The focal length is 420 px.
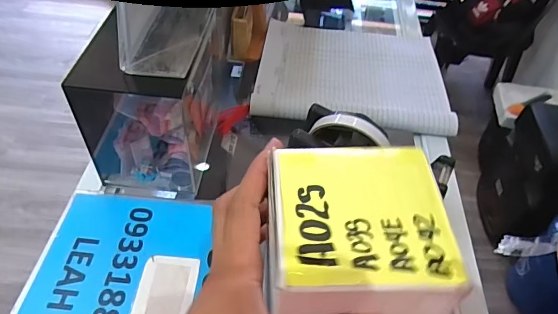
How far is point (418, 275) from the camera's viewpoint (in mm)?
207

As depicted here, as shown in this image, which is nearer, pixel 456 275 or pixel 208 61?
pixel 456 275

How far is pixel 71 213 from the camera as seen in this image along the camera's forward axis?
1.376ft

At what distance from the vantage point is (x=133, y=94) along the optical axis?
37.6 cm

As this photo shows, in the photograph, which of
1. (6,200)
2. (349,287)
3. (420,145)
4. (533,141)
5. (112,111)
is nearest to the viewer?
(349,287)

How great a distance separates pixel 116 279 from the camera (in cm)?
38.0

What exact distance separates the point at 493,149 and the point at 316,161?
155.7 centimetres

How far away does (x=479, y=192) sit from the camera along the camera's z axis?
1.673 metres

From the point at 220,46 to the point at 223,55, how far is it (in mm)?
18

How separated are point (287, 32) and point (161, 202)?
0.335 meters

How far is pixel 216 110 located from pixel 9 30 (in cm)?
219.8

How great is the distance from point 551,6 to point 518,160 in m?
0.620

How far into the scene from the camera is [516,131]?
144.0 cm

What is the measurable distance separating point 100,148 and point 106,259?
0.105m

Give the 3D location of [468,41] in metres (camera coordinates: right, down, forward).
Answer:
(0.778, -0.477, 1.744)

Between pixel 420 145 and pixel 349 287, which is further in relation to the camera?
pixel 420 145

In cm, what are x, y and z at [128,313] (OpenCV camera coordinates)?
(-12.8, 13.4, 36.2)

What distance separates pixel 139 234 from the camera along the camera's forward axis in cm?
41.1

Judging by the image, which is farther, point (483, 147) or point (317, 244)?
point (483, 147)

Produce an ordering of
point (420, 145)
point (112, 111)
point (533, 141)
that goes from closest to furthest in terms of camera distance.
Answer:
point (112, 111)
point (420, 145)
point (533, 141)

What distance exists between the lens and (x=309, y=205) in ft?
0.749

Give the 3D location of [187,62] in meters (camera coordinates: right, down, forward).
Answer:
(-0.079, -0.081, 0.366)

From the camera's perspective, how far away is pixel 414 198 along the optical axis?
0.775 ft
